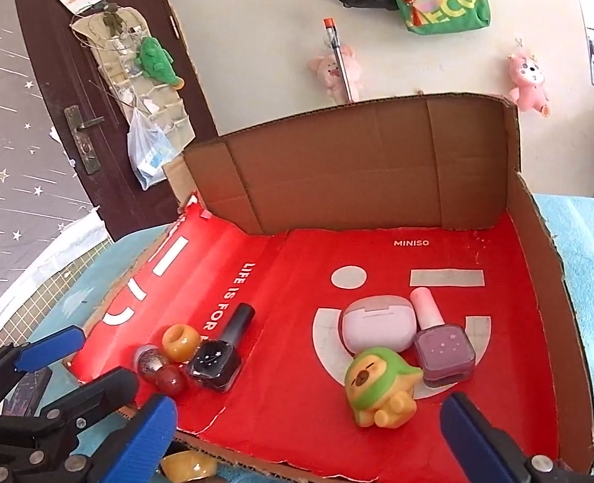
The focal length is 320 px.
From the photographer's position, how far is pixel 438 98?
23.8cm

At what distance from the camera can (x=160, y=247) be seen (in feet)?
1.106

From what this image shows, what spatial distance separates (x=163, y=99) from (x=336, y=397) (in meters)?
1.345

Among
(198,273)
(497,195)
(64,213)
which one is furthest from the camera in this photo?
(64,213)

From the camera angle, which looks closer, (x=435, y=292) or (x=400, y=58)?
(x=435, y=292)

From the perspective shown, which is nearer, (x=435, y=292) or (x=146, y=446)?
(x=146, y=446)

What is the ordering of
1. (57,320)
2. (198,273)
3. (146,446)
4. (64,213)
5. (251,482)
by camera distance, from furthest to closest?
(64,213) → (57,320) → (198,273) → (251,482) → (146,446)

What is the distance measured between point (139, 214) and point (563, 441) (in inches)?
49.44

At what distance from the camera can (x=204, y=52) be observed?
1.317 m

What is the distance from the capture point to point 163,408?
91mm

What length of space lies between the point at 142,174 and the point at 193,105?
0.519 meters

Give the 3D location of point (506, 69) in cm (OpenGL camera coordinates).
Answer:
(79.2, 72.7, -93.4)

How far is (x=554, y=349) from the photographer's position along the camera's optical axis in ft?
0.406

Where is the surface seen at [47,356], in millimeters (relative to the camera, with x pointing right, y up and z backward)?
(-174, -68, -161)

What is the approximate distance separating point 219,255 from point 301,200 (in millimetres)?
113

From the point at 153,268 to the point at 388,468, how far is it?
11.69 inches

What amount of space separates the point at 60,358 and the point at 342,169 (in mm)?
296

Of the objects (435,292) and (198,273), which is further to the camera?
(198,273)

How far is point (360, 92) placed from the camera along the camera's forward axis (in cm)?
121.3

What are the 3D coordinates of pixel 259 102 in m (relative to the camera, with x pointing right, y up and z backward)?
(-0.178, 0.661, -1.405)

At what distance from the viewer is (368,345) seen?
0.198 meters

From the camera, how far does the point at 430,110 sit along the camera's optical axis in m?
0.247

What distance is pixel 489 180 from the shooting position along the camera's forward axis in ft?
0.847
